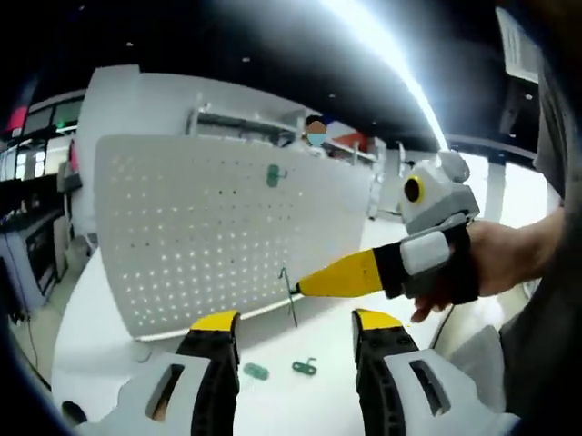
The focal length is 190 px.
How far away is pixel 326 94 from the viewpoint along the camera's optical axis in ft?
9.11

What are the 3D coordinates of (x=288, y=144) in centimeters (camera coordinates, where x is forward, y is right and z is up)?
(303.2, -8.2, 128.5)

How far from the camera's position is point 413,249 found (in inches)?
3.86

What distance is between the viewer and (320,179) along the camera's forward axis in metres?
0.45

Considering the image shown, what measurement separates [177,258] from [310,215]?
304mm

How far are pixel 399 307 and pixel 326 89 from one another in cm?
325.5

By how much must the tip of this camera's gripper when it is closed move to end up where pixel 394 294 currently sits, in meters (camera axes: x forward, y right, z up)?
(0.001, 0.079, -0.005)

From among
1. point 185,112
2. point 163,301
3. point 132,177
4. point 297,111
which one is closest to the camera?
point 132,177

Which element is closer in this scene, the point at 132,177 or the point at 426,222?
the point at 426,222

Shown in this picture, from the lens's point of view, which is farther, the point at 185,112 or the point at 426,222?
the point at 185,112

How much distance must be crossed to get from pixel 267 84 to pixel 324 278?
3317 mm

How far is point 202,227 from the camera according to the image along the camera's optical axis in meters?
0.29

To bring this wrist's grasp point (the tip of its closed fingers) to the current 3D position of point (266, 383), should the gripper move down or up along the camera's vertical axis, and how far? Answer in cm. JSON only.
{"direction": "down", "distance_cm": 21.5}

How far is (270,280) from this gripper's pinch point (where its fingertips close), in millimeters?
312

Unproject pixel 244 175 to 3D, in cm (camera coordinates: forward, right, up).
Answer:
(32.4, -8.6, 8.1)

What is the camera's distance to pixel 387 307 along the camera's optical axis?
46.8cm

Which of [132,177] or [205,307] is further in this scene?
[205,307]

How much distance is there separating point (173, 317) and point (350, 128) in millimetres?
4762

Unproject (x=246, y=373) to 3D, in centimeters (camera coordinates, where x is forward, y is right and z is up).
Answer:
(24.7, -7.9, -25.8)

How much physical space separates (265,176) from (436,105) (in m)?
3.61

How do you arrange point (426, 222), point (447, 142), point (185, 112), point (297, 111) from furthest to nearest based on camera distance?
point (447, 142), point (297, 111), point (185, 112), point (426, 222)

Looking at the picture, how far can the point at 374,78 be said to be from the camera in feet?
6.82

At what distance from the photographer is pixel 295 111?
291.8cm

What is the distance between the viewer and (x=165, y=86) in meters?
1.75

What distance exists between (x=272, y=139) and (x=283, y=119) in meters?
0.46

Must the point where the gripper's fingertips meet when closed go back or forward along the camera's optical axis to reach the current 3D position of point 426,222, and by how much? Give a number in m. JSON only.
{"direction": "forward", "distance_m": 0.020}

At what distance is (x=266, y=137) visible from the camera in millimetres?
2945
